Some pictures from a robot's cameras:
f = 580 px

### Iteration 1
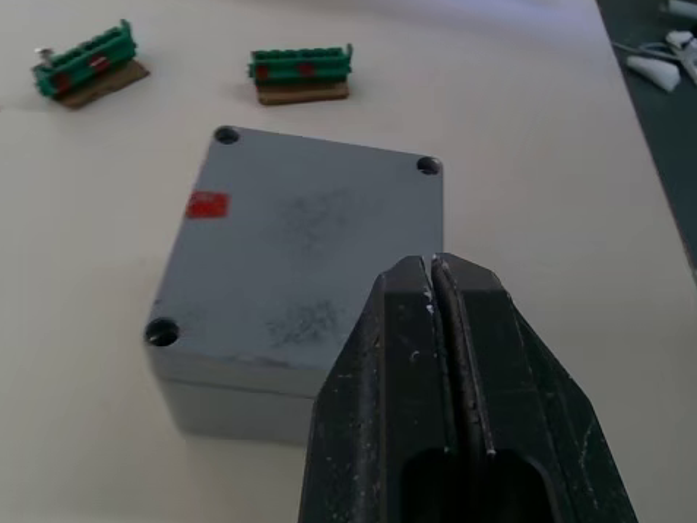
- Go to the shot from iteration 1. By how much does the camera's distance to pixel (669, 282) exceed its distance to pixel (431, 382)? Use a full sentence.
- The additional distance from the camera to pixel (669, 282), beyond pixel (431, 382), is 6.0 inches.
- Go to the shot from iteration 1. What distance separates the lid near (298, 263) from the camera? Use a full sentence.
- The distance from the camera to the lid near (298, 263) is 5.5 inches.

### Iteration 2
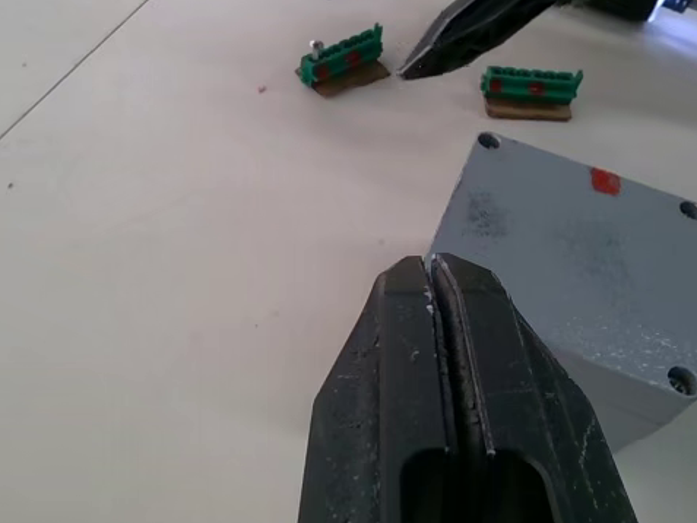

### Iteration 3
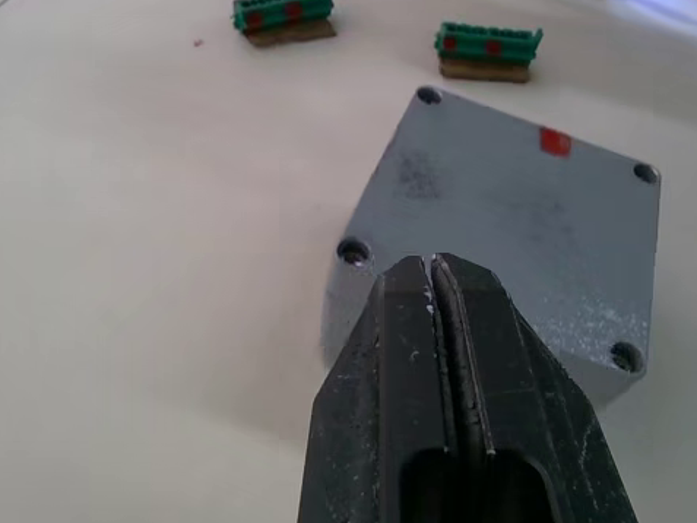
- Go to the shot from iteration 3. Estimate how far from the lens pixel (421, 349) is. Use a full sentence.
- Pixel (421, 349) lies at roughly 2.6 inches from the camera.
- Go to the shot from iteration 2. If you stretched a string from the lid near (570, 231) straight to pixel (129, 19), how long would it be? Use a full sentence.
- The estimated distance from pixel (129, 19) to the lid near (570, 231) is 9.2 inches.

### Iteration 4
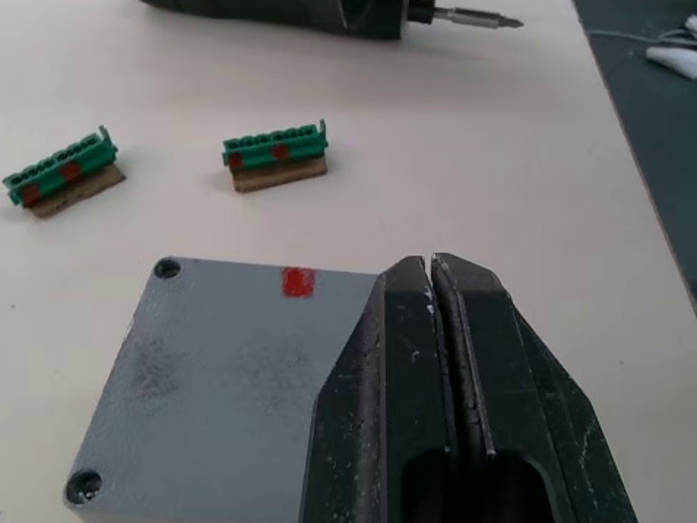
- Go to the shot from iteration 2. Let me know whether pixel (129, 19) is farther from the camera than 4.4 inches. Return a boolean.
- True

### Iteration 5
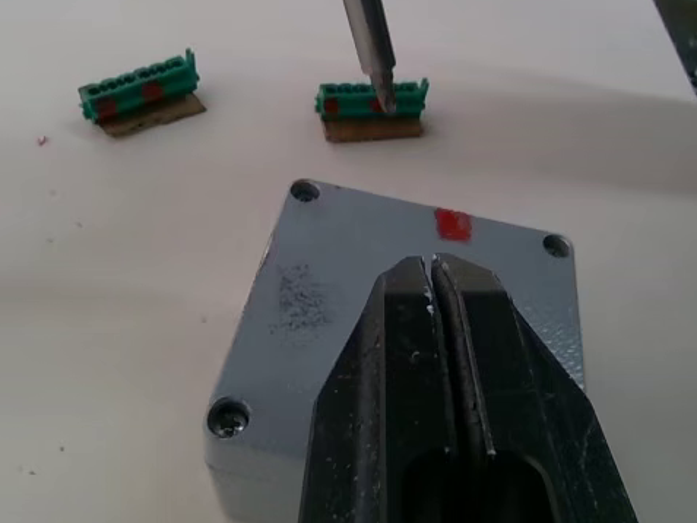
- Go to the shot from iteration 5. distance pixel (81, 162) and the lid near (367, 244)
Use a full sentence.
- From pixel (81, 162) to the lid near (367, 244) it is 4.9 inches.

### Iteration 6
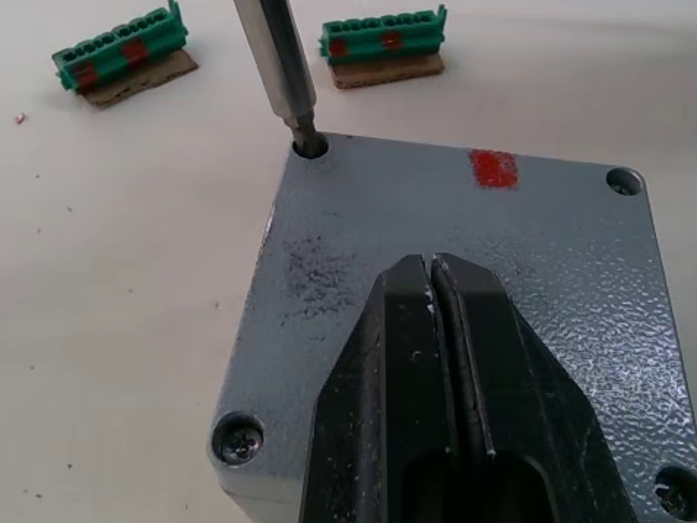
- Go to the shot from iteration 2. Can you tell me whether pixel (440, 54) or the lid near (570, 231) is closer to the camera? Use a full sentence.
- Between pixel (440, 54) and the lid near (570, 231), the one closer to the camera is the lid near (570, 231).
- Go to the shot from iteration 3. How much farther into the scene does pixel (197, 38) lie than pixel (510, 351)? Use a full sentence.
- Pixel (197, 38) is farther from the camera than pixel (510, 351) by 6.6 inches.
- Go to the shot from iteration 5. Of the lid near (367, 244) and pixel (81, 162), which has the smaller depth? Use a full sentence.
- Comparing the lid near (367, 244) with pixel (81, 162), the nearer to the camera is the lid near (367, 244).
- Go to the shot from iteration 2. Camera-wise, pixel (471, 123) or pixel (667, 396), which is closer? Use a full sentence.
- Of pixel (471, 123) and pixel (667, 396), the shallower in depth is pixel (667, 396).
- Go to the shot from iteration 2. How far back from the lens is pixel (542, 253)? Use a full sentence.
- Pixel (542, 253) appears at a camera distance of 6.0 inches.
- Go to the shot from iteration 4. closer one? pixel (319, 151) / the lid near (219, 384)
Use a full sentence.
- Of the lid near (219, 384) and pixel (319, 151), the one nearer the lens is the lid near (219, 384).
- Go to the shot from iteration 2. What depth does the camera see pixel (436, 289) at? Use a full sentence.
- Pixel (436, 289) sits 3.2 inches from the camera.
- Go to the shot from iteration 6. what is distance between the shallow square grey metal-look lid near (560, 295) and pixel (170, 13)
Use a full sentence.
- Going straight from the shallow square grey metal-look lid near (560, 295) to pixel (170, 13) covers 6.5 inches.
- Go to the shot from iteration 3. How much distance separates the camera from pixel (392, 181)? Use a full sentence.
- Along the camera's viewing axis, pixel (392, 181) is 5.7 inches out.
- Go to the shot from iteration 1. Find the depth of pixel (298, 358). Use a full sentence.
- The distance from the camera to pixel (298, 358) comes out to 5.0 inches.
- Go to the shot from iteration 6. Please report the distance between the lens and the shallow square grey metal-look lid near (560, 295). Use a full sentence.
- The shallow square grey metal-look lid near (560, 295) appears at a camera distance of 4.0 inches.
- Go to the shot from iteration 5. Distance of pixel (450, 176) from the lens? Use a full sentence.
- The z-distance from the camera to pixel (450, 176) is 8.7 inches.
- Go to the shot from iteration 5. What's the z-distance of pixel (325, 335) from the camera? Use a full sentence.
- From where the picture was taken, pixel (325, 335) is about 4.6 inches away.
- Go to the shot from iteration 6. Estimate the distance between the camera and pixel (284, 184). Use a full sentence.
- Seen from the camera, pixel (284, 184) lies at a depth of 4.5 inches.
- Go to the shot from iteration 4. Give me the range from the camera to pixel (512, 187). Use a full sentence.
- The depth of pixel (512, 187) is 9.7 inches.
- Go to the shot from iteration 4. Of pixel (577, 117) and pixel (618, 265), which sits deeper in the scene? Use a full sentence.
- In terms of distance to the camera, between pixel (577, 117) and pixel (618, 265) the larger belongs to pixel (577, 117).
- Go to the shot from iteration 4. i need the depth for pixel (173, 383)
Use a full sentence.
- Seen from the camera, pixel (173, 383) lies at a depth of 5.5 inches.
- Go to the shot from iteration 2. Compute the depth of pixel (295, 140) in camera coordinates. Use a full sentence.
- Along the camera's viewing axis, pixel (295, 140) is 9.4 inches out.
